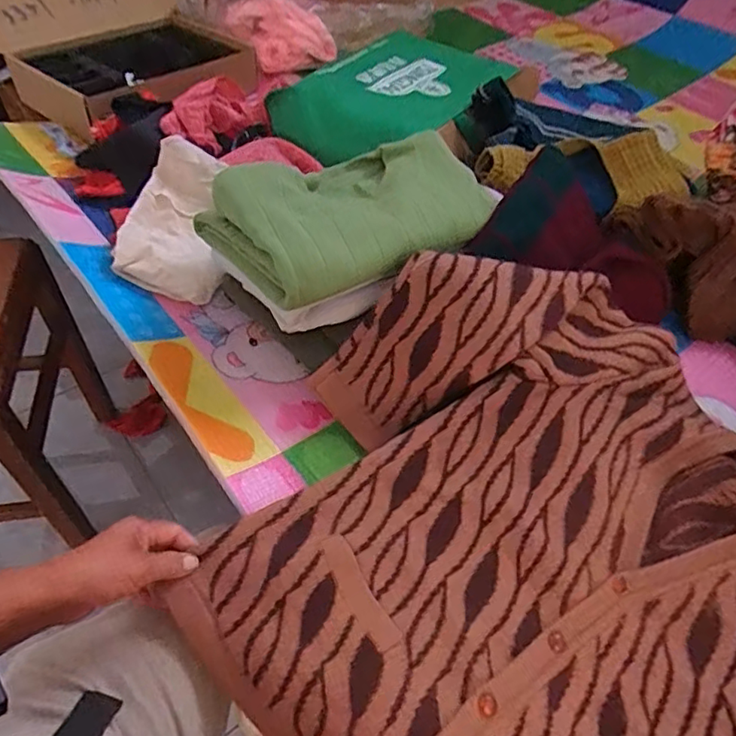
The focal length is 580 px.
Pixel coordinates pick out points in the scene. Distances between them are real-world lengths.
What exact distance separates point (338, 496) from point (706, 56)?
5.026ft

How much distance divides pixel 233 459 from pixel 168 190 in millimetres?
425

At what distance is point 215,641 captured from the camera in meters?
0.510

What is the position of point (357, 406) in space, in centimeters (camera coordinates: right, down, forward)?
(-1.1, 4.3, 64.2)

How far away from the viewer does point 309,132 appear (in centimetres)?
95.2

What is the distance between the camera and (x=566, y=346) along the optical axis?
628mm

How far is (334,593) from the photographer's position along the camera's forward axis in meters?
0.515

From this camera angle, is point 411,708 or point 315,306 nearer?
point 411,708

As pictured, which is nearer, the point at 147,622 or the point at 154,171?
the point at 147,622

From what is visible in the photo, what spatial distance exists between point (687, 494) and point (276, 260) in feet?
1.570

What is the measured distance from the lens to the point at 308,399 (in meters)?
0.683

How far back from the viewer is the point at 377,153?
2.479ft

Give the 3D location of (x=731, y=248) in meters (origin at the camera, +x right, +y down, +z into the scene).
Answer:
(0.456, -0.150, 0.729)

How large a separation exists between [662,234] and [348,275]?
1.409ft

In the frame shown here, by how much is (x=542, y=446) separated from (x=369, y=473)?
18.2cm

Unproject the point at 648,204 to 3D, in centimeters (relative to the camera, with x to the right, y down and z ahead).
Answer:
(35.5, -20.8, 73.6)

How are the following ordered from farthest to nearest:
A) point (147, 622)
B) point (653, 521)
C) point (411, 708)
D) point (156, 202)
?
point (156, 202) → point (653, 521) → point (147, 622) → point (411, 708)

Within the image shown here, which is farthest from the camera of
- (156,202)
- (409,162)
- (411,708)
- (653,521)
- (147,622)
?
(156,202)

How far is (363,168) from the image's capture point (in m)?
0.754

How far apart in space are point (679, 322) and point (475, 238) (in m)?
0.320

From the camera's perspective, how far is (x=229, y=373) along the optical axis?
696mm

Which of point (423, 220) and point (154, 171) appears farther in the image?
point (154, 171)

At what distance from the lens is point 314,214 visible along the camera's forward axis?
2.083 feet
